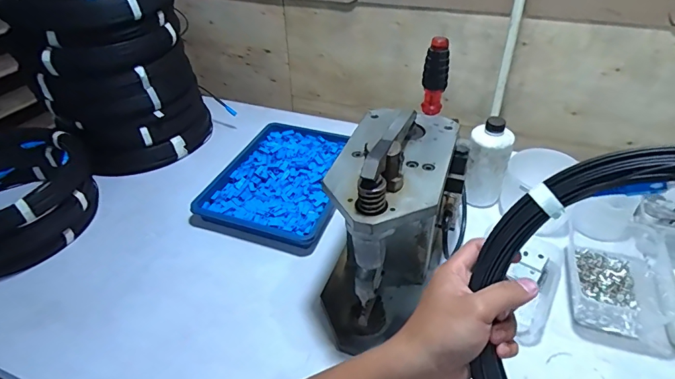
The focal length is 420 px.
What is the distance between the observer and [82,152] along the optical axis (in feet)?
2.598

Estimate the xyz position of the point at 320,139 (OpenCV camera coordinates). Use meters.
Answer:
(-0.037, -0.108, 0.900)

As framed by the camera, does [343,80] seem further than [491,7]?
Yes

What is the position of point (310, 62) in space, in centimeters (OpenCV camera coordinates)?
(-6.9, -32.4, 106.3)

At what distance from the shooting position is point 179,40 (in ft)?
2.729

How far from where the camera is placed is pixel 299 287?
63.9cm

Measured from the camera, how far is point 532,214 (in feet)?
1.098

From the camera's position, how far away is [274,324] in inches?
23.27

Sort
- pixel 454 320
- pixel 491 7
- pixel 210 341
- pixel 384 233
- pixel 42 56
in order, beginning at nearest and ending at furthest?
pixel 454 320 → pixel 384 233 → pixel 210 341 → pixel 42 56 → pixel 491 7

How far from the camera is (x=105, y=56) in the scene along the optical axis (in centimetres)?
70.1

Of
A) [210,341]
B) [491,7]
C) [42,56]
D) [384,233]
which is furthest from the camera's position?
[491,7]

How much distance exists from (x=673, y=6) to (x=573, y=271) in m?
0.533

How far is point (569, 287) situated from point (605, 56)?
51.0cm

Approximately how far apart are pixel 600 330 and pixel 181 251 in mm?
638

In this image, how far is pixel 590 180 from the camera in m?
0.316

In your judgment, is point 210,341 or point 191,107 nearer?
point 210,341

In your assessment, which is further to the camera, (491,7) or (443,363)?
(491,7)

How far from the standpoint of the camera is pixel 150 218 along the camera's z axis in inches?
30.10

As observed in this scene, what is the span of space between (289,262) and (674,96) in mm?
824

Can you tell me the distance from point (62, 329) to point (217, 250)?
0.234 m

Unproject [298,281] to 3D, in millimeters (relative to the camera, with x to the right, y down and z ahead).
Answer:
(-60, 143, 647)

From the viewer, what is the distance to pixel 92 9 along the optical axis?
2.263 ft

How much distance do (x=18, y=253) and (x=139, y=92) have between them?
332 mm
